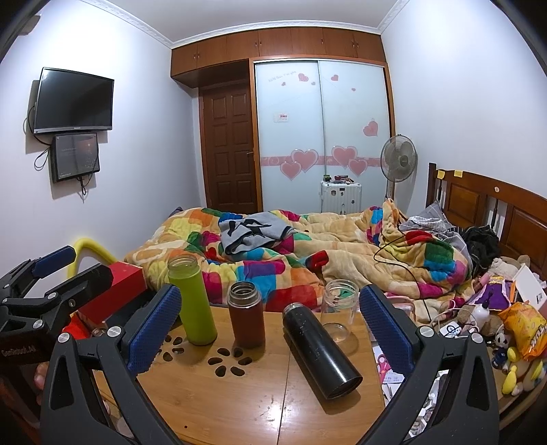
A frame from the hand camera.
Is the spot at pixel (269, 225) out past 200 centimetres from the camera? Reply YES or NO.
Answer:
NO.
Is the spot at pixel (425, 104) out past 290 centimetres from the camera? Reply YES or NO.
Answer:
NO.
Is the spot at pixel (218, 48) out past 390 centimetres from the camera? Reply YES or NO.
Answer:
NO.
Is the spot at pixel (415, 128) out past 300 centimetres from the camera? Reply YES or NO.
Answer:
NO.
Is the spot at pixel (217, 391) out past 10 centimetres from the camera? Reply YES or NO.
Answer:
YES.
Is the spot at pixel (151, 151) out past 400 centimetres from the camera? Reply YES or NO.
Answer:
NO.
Looking at this photo, what's the depth of the spot at pixel (418, 368)? Report lengths in centimeters. Write numbers in words.
Answer:
Five centimetres.
